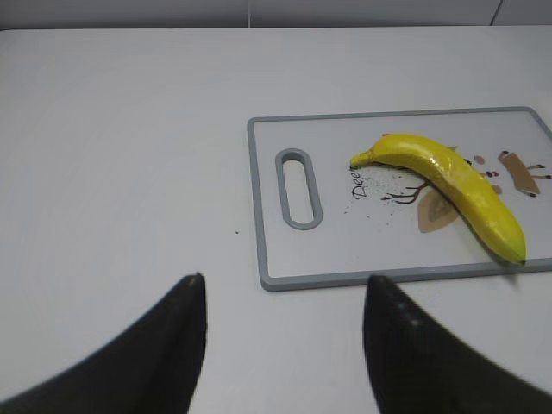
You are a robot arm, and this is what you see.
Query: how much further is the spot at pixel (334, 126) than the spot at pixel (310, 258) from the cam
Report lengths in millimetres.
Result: 123 mm
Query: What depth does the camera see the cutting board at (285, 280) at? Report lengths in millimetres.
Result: 379 mm
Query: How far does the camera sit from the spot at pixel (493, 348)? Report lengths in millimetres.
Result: 348 mm
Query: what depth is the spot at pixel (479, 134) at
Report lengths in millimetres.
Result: 511 mm
